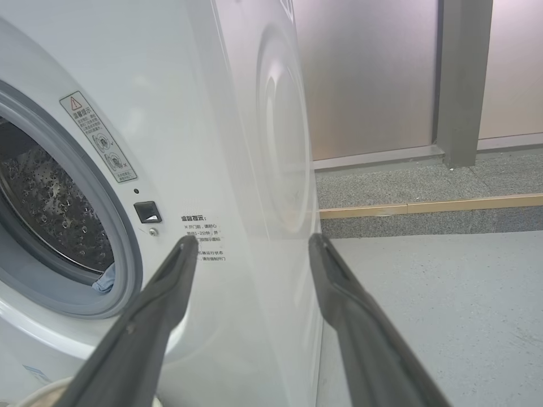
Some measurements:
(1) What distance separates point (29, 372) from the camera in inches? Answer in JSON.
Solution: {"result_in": 21.1}
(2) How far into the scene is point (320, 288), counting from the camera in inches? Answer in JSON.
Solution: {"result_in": 3.6}
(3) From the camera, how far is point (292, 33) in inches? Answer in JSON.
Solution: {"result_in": 18.6}
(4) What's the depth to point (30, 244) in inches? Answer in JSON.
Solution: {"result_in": 17.4}
